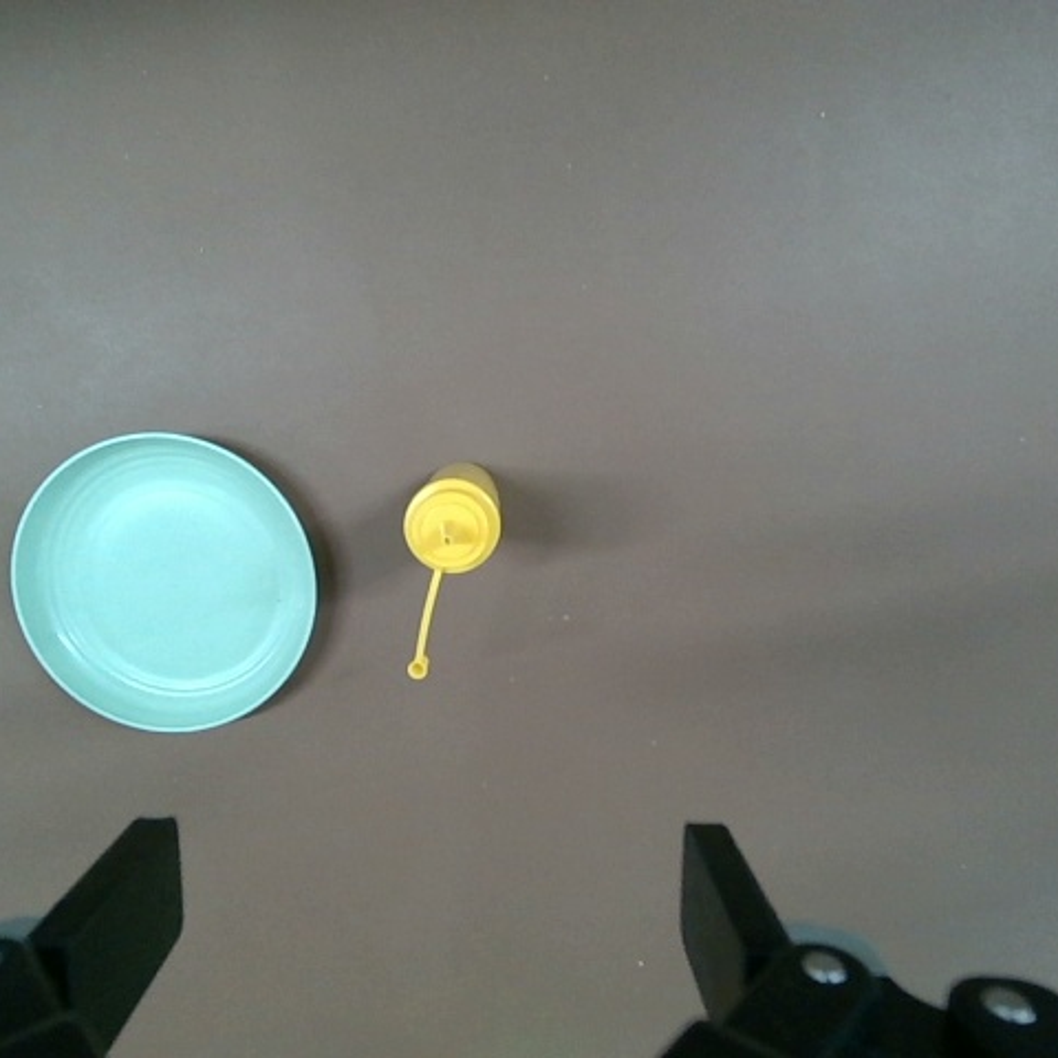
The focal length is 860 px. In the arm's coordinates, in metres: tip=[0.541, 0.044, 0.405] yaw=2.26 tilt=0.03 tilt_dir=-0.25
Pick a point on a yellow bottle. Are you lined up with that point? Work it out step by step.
Yellow bottle: at (455, 512)
Where the gripper would land: (487, 541)
Gap right in the image ≈ -0.011 m
Gap up in the image ≈ 0.037 m
Image right, in the arm's axes = (cos(yaw), sin(yaw)) = (cos(2.26), sin(2.26)) = (-0.636, 0.772)
Image up, in the arm's axes = (-sin(yaw), cos(yaw)) = (-0.772, -0.636)
Move = gap right · image right + gap up · image up = -0.011 · (-0.636, 0.772) + 0.037 · (-0.772, -0.636) = (-0.022, -0.032) m
Goal = tip + move = (0.541, 0.044) + (-0.022, -0.032) = (0.519, 0.012) m
Length of the move = √((-0.022)² + (-0.032)²) = 0.039 m
Lined up (within 0.02 m)? 0.039 ≥ 0.02, so no
